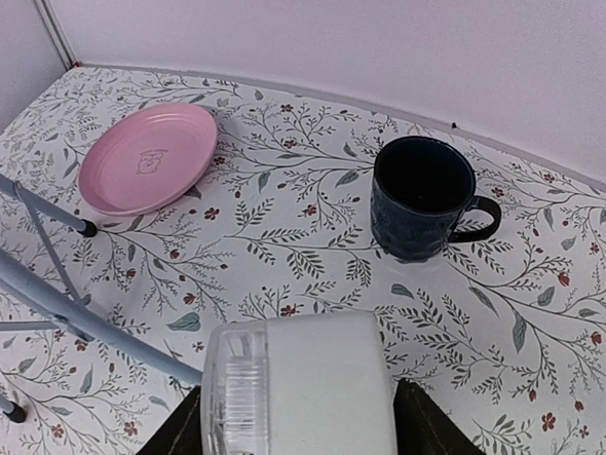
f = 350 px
Query: Find the distance between the point at 77,86 and the point at 325,125. In mm, please. No need to be exact. Write numbers in words.
Result: Five hundred fifty-four millimetres.
Query: Find the distance between the point at 341,245 and the point at 327,321. In mm, please. No need to be exact. Write numbers in words.
Result: Two hundred seventy millimetres.
Query: Find the distance between the point at 467,227 and the point at 230,350. In mm, please. No need to be exact. Write numbers in words.
Result: Three hundred twenty-seven millimetres.
